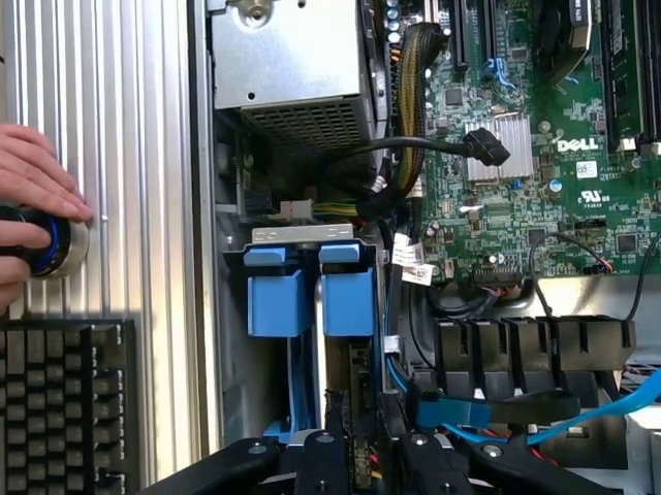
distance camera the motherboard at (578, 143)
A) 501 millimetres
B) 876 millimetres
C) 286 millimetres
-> C
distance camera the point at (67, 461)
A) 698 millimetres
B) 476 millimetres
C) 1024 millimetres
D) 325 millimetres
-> D
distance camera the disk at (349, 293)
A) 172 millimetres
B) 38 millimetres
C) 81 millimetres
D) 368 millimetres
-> A
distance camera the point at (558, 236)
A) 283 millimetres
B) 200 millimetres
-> A
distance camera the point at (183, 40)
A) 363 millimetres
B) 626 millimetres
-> A
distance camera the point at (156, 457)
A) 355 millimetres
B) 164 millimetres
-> A
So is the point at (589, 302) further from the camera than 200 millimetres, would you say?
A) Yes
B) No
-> A
